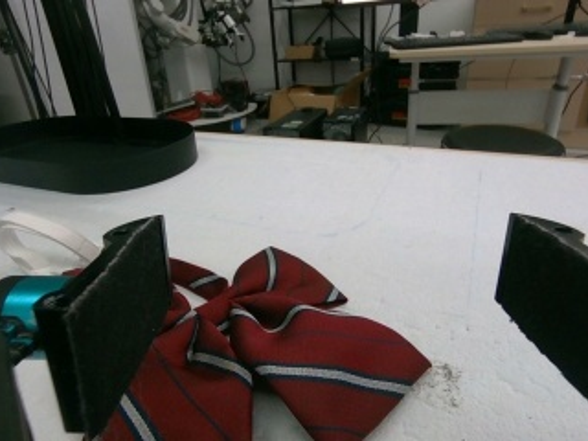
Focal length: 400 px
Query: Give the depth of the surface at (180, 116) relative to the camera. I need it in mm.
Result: It's about 2928 mm away.
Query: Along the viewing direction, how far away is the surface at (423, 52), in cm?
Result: Approximately 133.4 cm.
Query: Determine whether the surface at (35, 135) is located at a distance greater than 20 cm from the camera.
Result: yes
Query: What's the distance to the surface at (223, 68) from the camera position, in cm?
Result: That's 355.8 cm.
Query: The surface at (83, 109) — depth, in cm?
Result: About 127.7 cm from the camera.
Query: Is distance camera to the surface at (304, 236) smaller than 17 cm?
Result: no
